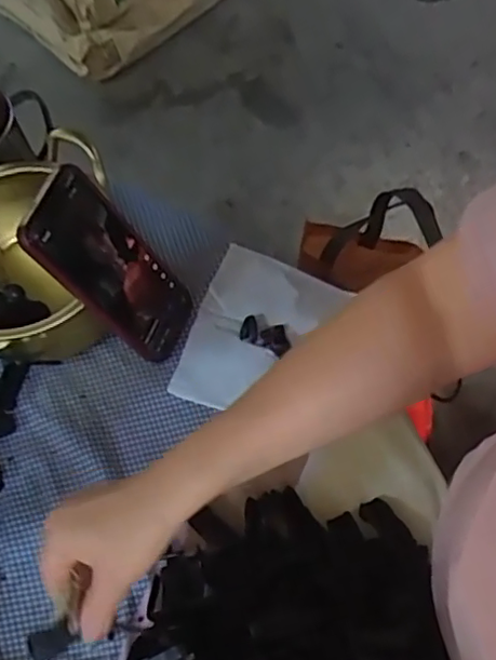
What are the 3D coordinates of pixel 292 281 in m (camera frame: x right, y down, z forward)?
(0.043, -0.040, 0.614)

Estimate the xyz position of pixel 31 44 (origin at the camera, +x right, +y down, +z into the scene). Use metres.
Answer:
(-0.613, -0.787, 2.142)

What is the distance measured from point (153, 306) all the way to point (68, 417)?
12.4 centimetres

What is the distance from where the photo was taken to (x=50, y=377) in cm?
58.9

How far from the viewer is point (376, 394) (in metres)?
0.38

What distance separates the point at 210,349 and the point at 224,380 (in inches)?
1.26

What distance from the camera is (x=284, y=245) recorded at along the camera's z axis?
1.75 meters

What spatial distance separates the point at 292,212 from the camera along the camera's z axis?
1.78 meters

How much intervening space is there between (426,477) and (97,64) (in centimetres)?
184.9

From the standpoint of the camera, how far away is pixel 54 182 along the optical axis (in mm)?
505

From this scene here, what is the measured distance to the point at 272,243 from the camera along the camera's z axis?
1741 mm

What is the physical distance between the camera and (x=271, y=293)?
608 millimetres

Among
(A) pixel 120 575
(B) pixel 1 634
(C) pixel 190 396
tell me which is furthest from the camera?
(C) pixel 190 396

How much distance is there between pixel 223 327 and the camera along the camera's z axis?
59.4 centimetres

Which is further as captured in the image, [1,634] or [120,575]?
[1,634]

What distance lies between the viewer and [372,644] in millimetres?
370

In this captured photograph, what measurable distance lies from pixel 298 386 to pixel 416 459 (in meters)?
0.17

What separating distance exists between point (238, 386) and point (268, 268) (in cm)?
12.2

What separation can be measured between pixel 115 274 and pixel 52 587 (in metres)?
0.26

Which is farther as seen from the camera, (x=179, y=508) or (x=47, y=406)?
(x=47, y=406)

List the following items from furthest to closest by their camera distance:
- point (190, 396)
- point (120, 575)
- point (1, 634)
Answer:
1. point (190, 396)
2. point (1, 634)
3. point (120, 575)

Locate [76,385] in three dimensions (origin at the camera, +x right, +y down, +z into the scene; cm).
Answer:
(-15.3, 5.5, 58.6)

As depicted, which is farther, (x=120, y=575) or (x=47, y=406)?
(x=47, y=406)
